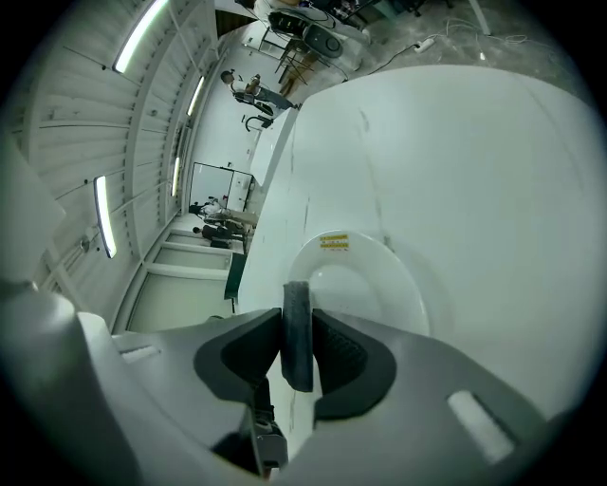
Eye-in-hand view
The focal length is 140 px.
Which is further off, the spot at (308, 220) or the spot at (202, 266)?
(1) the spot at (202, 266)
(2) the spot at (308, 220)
1

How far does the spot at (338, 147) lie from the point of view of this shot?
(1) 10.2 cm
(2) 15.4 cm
2

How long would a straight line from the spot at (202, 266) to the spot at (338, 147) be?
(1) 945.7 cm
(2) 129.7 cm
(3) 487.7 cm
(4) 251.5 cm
3

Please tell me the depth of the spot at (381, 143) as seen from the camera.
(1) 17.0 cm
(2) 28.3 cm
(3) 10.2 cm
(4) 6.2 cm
3

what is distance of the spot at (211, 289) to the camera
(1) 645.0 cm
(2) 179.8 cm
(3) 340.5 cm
3

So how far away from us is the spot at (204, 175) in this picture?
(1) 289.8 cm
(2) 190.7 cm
1

